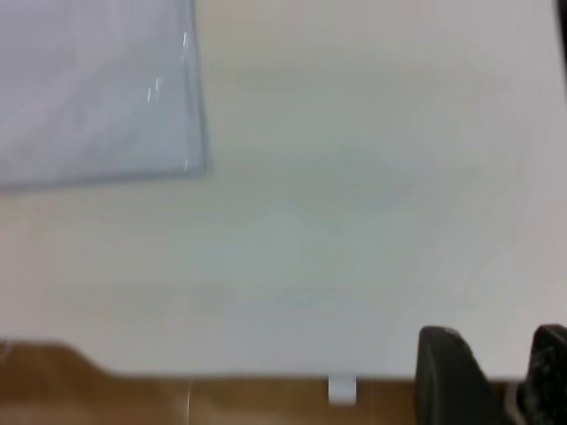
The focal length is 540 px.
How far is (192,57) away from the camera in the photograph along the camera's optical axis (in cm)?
51.2

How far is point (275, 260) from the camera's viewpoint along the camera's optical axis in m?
0.458

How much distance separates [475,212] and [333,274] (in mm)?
136

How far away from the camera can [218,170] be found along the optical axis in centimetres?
48.2

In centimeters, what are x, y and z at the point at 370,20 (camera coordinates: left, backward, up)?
(-8.9, -52.5, 19.0)

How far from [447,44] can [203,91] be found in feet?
0.777

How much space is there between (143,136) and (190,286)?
0.476 ft

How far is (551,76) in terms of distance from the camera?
0.510 m

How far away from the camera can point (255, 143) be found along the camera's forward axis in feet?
1.604

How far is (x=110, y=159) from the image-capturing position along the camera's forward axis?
0.484 metres

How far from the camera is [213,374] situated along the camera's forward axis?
0.431 meters

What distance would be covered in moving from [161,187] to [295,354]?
18.5 centimetres

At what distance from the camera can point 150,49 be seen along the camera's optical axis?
515mm

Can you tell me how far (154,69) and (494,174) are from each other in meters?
0.326

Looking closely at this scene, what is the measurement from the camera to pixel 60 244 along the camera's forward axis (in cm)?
46.2

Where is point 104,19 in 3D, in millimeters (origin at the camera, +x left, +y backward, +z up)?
(168, -523, 190)

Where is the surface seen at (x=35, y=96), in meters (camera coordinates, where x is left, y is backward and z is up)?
(0.223, -0.501, 0.111)

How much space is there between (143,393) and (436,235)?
0.538m
